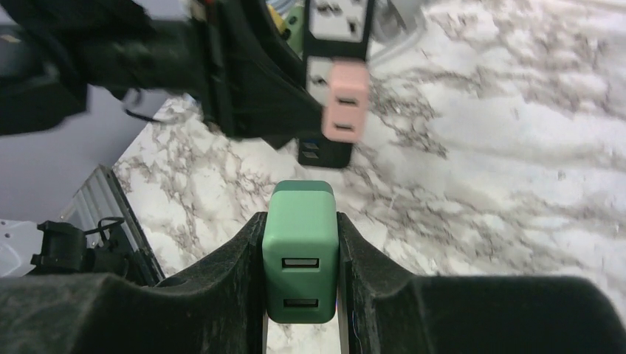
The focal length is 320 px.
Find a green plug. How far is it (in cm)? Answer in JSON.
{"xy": [300, 251], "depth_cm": 11.5}
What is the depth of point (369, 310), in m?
0.062
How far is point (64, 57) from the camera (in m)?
0.225
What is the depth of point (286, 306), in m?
0.122
